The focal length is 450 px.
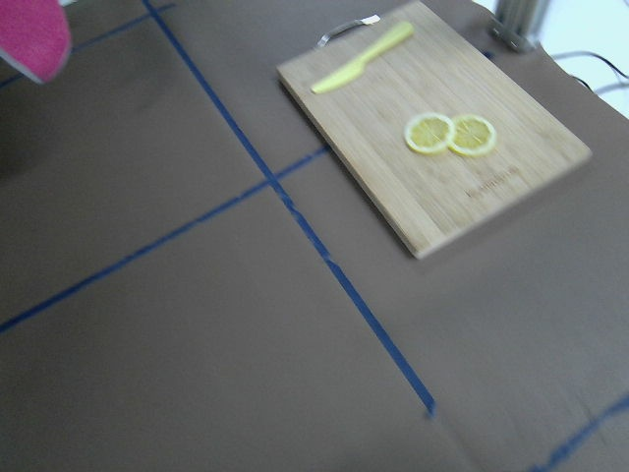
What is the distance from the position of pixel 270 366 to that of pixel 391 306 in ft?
0.444

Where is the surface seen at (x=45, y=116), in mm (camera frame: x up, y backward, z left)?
(169, -650, 387)

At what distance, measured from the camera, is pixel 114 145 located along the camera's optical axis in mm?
610

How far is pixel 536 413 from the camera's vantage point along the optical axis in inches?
15.91

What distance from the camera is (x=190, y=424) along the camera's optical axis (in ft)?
1.412

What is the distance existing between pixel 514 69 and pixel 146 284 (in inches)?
21.10

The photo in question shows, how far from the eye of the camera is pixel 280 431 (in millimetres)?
420

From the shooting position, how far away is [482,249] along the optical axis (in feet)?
1.584

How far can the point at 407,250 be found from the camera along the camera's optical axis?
49.2cm

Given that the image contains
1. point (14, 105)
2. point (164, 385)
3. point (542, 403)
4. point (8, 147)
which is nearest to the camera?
point (542, 403)

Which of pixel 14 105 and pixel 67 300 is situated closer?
pixel 67 300

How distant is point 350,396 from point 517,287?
0.200 m

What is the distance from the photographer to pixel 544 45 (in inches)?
24.19

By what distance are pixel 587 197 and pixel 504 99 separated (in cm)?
15.1

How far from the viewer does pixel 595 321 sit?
1.433 ft

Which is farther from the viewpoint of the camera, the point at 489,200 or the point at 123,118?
the point at 123,118

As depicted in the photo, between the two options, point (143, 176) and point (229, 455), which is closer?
point (229, 455)

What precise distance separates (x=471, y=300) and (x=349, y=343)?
0.428 feet

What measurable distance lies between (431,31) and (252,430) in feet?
1.800

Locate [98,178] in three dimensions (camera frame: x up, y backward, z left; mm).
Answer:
(72, -585, 279)

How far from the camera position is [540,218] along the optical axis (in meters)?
0.493

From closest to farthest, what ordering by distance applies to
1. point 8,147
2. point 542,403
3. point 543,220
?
point 542,403
point 543,220
point 8,147

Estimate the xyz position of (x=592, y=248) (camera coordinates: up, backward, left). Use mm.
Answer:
(-14, -471, -287)
